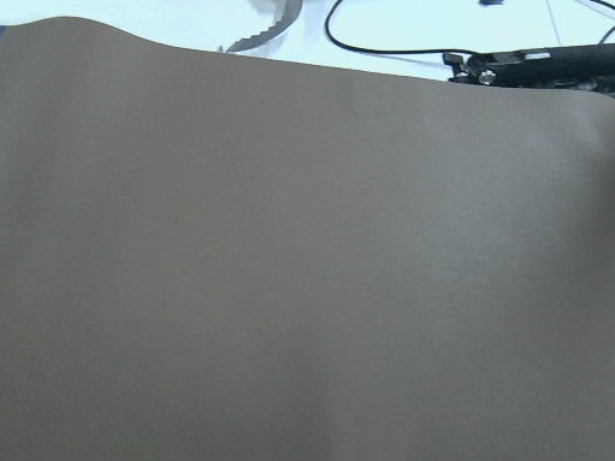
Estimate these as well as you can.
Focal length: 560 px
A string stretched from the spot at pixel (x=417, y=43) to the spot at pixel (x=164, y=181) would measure 33 centimetres.
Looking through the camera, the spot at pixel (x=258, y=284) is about 24 centimetres away.
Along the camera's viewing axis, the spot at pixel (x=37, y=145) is 27 centimetres out.
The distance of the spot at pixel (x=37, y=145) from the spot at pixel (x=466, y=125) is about 22 centimetres.
